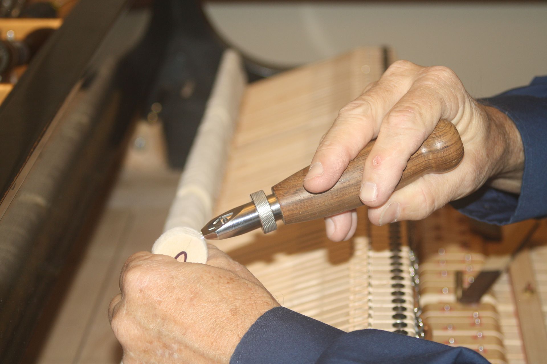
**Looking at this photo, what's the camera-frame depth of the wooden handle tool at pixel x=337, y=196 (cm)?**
I'd estimate 47.5 cm.

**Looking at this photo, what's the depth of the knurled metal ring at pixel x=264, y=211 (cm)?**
I'd estimate 47.4 cm.

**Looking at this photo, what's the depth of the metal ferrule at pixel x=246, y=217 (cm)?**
I'd estimate 47.8 cm.

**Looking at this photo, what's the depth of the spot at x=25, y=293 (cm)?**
I'd estimate 53.7 cm.

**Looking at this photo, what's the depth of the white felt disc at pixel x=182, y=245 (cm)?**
I'd estimate 50.6 cm.

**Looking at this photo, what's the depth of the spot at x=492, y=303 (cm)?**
I'd estimate 65.0 cm.

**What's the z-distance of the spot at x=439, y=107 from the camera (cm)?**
Its depth is about 48.3 cm.

